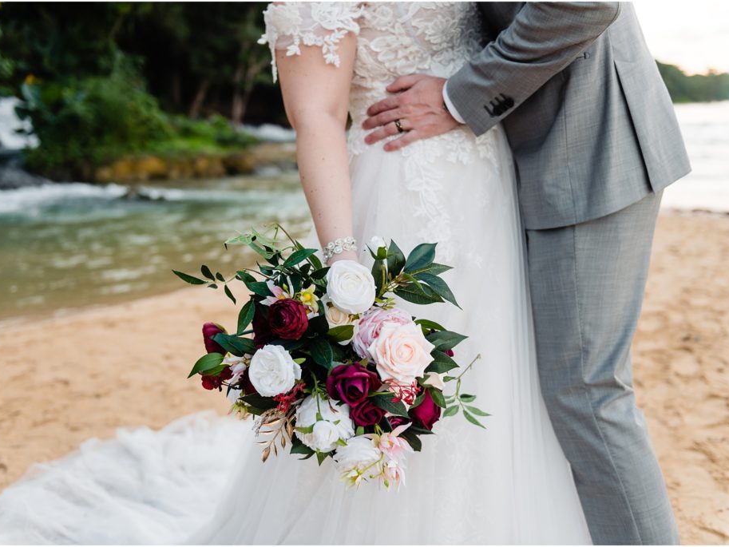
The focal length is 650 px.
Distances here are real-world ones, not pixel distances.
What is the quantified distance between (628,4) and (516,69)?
1.15ft

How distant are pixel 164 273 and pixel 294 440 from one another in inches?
263

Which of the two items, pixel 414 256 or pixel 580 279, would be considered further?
pixel 580 279

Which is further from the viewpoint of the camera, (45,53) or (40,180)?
(45,53)

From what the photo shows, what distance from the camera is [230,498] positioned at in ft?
7.07

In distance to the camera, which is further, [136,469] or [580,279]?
[136,469]

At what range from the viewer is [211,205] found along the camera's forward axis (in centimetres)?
1255

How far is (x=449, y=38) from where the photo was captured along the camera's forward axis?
175 centimetres

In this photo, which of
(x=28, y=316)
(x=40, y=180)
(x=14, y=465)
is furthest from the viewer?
(x=40, y=180)

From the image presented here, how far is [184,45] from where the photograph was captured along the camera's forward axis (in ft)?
69.3

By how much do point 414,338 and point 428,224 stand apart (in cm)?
51

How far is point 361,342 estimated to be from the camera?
4.40ft

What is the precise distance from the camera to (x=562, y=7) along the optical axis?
142 centimetres

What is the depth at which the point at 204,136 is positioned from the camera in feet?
63.4

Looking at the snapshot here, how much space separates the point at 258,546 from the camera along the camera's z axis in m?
1.94

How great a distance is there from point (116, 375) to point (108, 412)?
0.63 m

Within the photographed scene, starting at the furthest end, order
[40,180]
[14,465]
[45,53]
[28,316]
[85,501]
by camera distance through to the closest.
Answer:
1. [45,53]
2. [40,180]
3. [28,316]
4. [14,465]
5. [85,501]

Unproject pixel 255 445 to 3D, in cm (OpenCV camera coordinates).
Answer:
(-34, 53, 201)

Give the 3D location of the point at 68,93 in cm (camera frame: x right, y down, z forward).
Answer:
(-742, -452, 1628)

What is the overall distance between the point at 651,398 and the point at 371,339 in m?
3.04

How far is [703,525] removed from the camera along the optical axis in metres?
2.56

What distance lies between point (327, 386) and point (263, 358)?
0.14 m

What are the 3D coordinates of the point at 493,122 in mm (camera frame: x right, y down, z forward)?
(326, -383, 1654)
